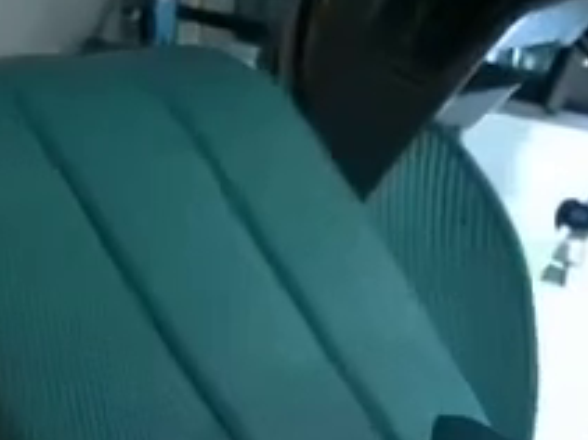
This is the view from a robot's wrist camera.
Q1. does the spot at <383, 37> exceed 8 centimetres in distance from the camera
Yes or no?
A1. yes

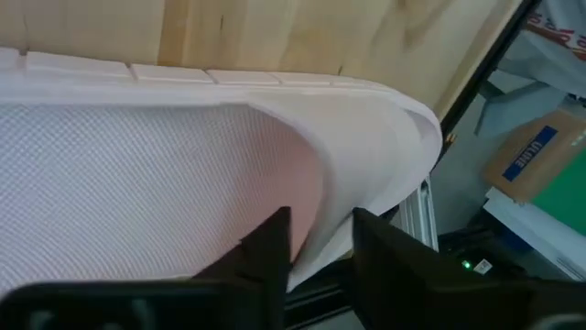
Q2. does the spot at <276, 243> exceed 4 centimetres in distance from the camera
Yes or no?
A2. yes

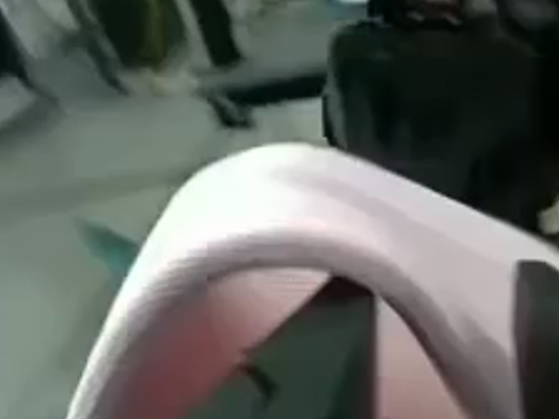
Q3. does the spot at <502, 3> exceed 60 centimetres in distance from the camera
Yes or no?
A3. no

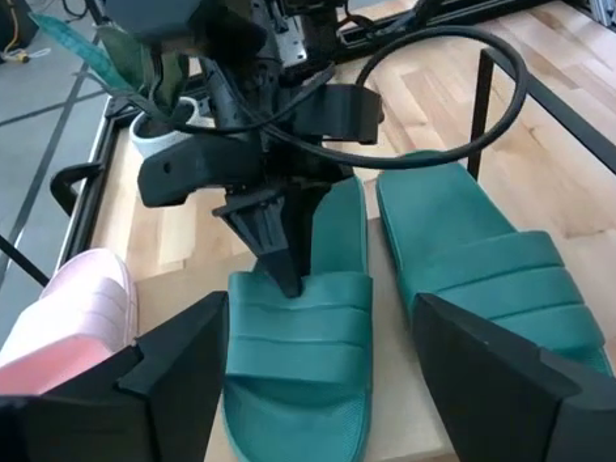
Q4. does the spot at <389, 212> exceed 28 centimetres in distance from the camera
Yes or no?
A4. yes

